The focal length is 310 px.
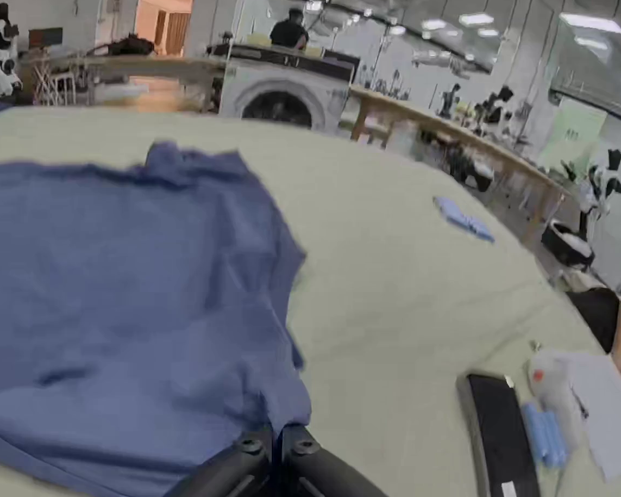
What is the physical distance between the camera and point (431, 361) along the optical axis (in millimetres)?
274

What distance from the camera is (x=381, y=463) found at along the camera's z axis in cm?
17.6

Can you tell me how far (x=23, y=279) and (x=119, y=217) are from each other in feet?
0.452

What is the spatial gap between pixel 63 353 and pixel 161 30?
716.0 centimetres

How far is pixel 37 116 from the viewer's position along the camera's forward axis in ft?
2.222

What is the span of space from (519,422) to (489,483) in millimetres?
85

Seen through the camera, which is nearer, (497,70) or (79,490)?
(79,490)

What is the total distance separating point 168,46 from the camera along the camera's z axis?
5.097m

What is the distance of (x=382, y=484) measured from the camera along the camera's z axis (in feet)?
0.533

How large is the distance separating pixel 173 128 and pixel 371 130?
6.749ft

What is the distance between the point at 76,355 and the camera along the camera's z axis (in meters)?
0.144

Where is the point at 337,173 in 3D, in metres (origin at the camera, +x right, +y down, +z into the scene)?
(0.061, -0.165, 0.669)

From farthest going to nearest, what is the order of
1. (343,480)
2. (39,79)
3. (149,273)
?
(39,79) → (149,273) → (343,480)

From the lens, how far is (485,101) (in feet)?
12.444

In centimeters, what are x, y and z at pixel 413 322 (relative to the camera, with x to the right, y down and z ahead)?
(11.3, 7.7, 31.6)

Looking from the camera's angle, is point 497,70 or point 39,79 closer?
point 39,79

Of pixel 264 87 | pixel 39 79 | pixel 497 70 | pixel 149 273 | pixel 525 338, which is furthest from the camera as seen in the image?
pixel 497 70

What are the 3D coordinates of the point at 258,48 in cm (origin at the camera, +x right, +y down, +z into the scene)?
(-21.0, -93.2, 123.7)

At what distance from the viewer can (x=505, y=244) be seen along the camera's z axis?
667 millimetres

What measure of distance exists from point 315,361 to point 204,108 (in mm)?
1749

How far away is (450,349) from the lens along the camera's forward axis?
0.970 ft

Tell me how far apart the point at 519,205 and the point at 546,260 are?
5.049 ft

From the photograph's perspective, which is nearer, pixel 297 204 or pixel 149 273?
pixel 149 273
